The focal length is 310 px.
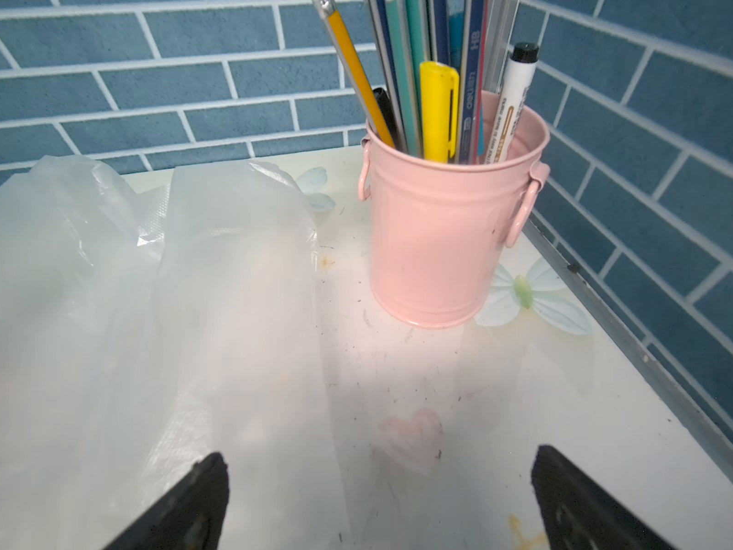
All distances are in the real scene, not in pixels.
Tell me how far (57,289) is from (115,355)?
98mm

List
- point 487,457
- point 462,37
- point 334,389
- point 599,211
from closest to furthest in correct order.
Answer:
point 462,37, point 487,457, point 334,389, point 599,211

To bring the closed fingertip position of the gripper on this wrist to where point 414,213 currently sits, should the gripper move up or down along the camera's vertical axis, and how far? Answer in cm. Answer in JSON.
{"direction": "up", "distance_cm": 8.4}

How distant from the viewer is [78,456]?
17.3cm

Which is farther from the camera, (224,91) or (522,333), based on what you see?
(224,91)

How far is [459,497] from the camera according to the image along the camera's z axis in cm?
15.6

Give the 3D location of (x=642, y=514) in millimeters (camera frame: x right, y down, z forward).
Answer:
(141, 114, 150)

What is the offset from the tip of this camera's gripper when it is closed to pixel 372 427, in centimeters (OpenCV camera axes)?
(0.1, 3.1, 8.7)

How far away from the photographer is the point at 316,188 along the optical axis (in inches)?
13.77

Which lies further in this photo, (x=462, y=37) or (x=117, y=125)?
(x=117, y=125)

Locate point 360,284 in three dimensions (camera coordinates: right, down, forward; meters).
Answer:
(-0.005, 0.008, 0.254)

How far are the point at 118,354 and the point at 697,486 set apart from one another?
14.13 inches

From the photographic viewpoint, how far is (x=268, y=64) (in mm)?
344

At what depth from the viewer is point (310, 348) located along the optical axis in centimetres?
21.6

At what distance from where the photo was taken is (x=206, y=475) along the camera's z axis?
0.271 ft

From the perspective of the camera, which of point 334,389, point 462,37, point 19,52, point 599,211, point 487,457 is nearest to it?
point 462,37

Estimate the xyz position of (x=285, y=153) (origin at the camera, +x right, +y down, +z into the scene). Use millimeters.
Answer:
(-105, -147, 410)

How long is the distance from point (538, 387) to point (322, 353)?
14.3 centimetres

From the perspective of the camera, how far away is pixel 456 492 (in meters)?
0.158

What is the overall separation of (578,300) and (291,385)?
22.5cm

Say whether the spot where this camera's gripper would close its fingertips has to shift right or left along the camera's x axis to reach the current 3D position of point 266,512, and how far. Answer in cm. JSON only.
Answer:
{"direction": "left", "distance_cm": 5.3}

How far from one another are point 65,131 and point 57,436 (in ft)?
1.110

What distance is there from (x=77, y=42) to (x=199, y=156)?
13.1 centimetres

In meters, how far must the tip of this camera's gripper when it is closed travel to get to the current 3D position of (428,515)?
0.087

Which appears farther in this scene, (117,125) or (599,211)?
(117,125)

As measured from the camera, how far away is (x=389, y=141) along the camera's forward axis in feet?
0.532

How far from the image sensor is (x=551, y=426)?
0.589 feet
